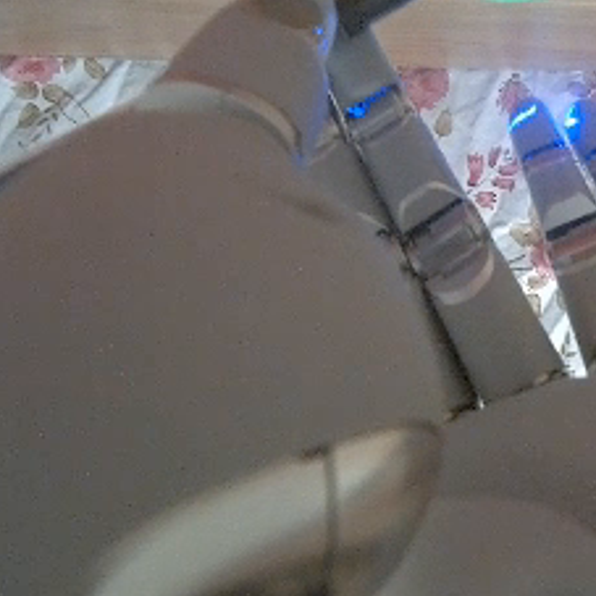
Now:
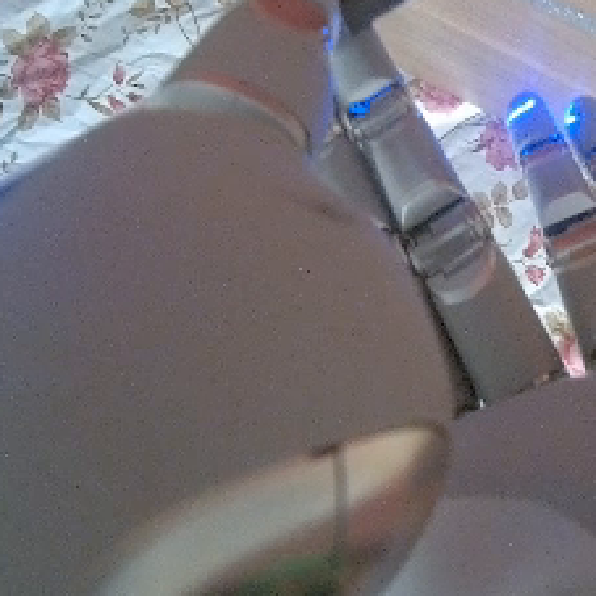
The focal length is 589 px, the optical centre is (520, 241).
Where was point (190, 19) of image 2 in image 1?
[75, 107]
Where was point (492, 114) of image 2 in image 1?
hidden
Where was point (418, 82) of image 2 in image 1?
hidden
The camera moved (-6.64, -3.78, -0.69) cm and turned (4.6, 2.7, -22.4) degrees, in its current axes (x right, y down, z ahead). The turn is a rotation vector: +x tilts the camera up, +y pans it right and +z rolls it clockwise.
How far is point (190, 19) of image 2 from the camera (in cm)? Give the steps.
In image 1: (75, 107)
Lens distortion: small, but non-square pixels can throw off triangulation
Estimated depth ≈ 57.0 cm
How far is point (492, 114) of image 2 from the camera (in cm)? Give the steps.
In image 1: hidden, so can't triangulate
Estimated depth ≈ 59.5 cm
